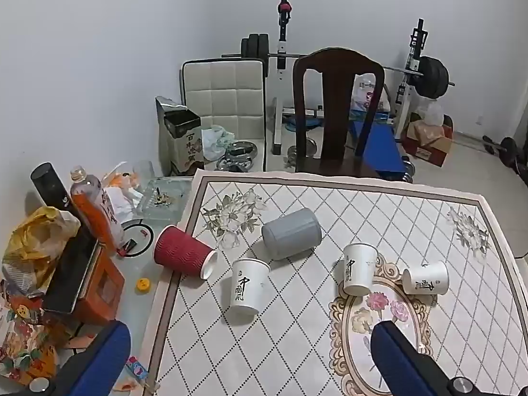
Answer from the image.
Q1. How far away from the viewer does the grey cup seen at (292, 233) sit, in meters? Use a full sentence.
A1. Relative to the camera, the grey cup seen at (292, 233) sits at a depth of 0.57 m.

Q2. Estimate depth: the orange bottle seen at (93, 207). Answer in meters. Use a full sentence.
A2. The orange bottle seen at (93, 207) appears at a camera distance of 0.54 m.

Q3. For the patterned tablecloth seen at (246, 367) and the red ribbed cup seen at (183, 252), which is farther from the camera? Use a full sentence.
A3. Between the patterned tablecloth seen at (246, 367) and the red ribbed cup seen at (183, 252), the greater distance from the camera belongs to the red ribbed cup.

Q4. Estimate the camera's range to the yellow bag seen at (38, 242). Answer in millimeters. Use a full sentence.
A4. Relative to the camera, the yellow bag seen at (38, 242) sits at a depth of 454 mm.

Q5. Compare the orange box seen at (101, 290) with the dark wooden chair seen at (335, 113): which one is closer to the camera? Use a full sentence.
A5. In this photo, of the orange box seen at (101, 290) and the dark wooden chair seen at (335, 113), the one closer to the camera is the orange box.

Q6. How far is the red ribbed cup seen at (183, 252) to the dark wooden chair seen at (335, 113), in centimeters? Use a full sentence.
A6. distance from the red ribbed cup seen at (183, 252) to the dark wooden chair seen at (335, 113) is roughly 104 cm

